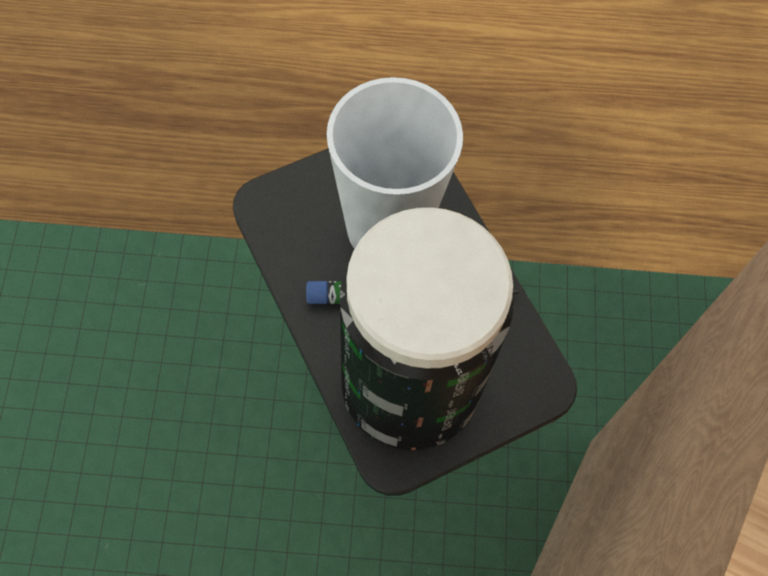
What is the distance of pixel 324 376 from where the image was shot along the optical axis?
585 mm

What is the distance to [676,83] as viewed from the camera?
1.67 meters

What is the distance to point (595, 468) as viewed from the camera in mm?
640

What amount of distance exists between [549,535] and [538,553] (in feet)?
0.05

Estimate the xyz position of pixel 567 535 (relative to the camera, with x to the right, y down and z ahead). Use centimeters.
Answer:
(11.3, 15.3, 61.2)

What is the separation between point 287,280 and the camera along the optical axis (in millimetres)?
609

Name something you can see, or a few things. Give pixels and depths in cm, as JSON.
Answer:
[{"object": "jar", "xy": [421, 325], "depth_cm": 43.5}]

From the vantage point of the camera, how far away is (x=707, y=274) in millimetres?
1525

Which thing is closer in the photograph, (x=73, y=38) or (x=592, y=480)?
(x=592, y=480)

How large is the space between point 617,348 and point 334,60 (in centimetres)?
101.8

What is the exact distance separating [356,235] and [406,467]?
0.14 m

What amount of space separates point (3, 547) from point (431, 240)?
0.43 m

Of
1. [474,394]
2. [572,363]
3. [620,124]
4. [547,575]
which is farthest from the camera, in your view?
[620,124]

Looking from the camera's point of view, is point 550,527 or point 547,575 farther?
point 550,527

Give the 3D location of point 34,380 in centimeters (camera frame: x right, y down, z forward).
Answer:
(-26.3, 7.0, 74.9)

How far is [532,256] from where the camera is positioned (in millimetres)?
1528

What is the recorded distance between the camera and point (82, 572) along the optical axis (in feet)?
2.28

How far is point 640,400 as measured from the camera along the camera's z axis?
1.908 feet
